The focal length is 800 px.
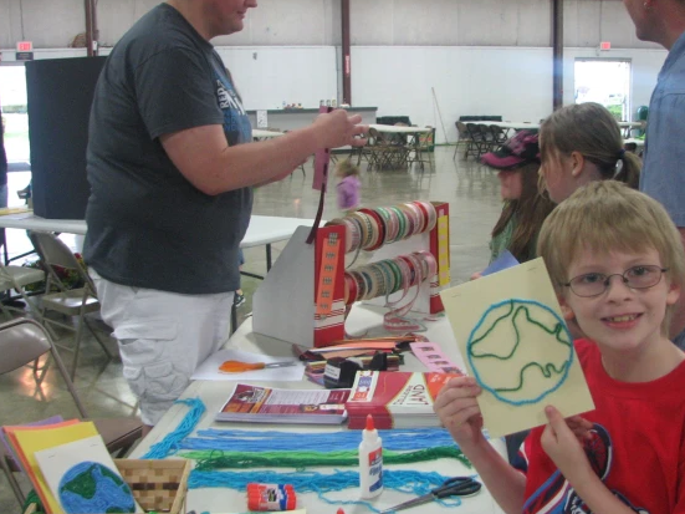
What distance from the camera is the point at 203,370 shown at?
2.05 meters

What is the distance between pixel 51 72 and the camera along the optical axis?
12.9ft

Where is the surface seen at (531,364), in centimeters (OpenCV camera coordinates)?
(24, 13, 100)

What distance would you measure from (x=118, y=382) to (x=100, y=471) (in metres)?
3.06

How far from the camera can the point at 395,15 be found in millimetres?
17022

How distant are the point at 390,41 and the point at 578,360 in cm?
1682

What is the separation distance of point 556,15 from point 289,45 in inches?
242

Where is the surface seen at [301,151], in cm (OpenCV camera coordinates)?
(-10, -25, 188)

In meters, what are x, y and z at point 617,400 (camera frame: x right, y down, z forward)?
(0.34, 0.18, 0.99)

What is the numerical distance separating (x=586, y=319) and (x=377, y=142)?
13.6 m

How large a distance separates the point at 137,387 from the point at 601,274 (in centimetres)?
132

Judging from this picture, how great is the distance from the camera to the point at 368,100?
56.7 feet

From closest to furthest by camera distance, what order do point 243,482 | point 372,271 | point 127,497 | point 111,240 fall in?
point 127,497
point 243,482
point 111,240
point 372,271

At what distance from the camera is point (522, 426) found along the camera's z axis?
3.28 ft

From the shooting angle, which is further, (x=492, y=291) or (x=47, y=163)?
(x=47, y=163)

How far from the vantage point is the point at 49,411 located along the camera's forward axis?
3823 millimetres

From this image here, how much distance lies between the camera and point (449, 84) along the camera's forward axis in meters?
17.8

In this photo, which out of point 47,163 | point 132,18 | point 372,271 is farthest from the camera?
point 132,18

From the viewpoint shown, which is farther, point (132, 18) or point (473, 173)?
point (132, 18)

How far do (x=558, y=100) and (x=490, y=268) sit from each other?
18062 millimetres

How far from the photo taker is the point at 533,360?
100 centimetres

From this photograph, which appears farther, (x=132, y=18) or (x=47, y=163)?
(x=132, y=18)

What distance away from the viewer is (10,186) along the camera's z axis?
12157mm
